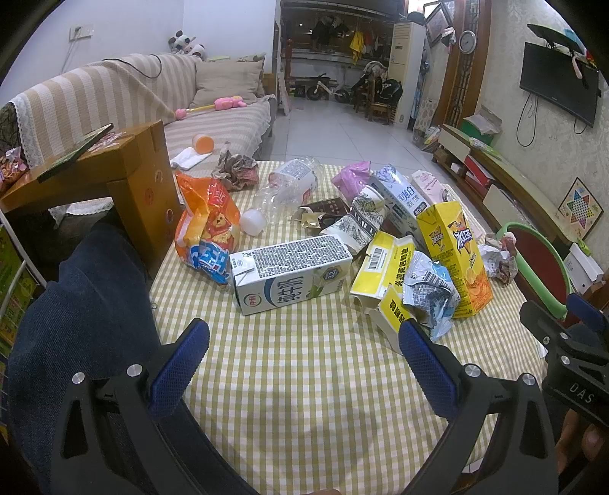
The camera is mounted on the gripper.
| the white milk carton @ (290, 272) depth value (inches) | 7.9 |
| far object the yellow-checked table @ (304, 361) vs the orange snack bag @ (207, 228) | orange snack bag |
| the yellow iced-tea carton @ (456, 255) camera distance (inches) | 8.4 |
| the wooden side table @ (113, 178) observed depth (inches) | 7.8 |
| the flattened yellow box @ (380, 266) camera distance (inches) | 9.6 |
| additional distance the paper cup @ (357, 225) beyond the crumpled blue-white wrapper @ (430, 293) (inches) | 2.4 |
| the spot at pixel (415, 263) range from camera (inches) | 8.4 |
